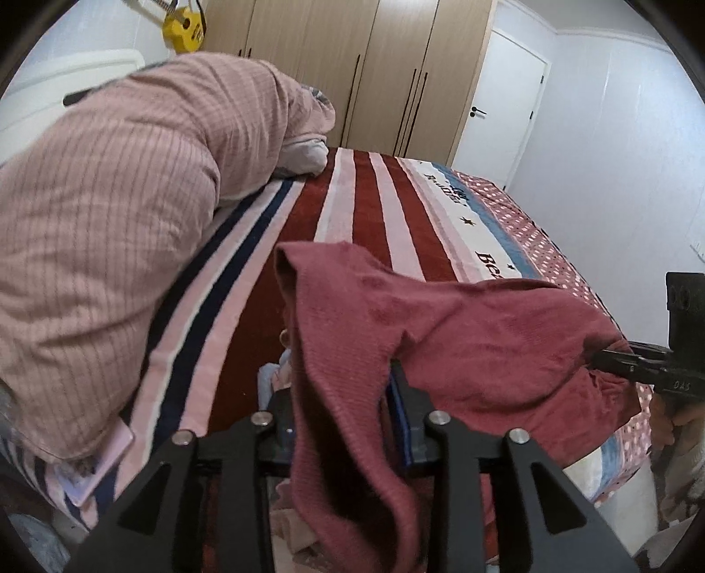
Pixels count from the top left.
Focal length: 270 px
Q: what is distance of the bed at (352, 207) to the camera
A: about 684 millimeters
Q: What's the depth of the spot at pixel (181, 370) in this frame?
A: about 269 millimeters
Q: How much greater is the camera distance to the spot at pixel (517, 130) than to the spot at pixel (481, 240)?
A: about 1442 millimeters
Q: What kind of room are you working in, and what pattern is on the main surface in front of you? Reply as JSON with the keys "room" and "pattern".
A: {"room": "bedroom", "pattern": "stripes"}
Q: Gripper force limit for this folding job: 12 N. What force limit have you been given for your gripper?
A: 12 N
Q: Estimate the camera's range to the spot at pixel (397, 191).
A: about 823 millimeters
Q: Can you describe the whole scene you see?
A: A dark red piece of clothing is being held up in front of a bed with a striped cover, with black gripper parts at the bottom and another black gripper at the right. A bunched-up pink striped quilt lies on the left side of the bed. Behind it are a light wood wardrobe, a white door and pale walls.
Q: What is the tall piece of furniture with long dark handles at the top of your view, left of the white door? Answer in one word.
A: Wardrobe
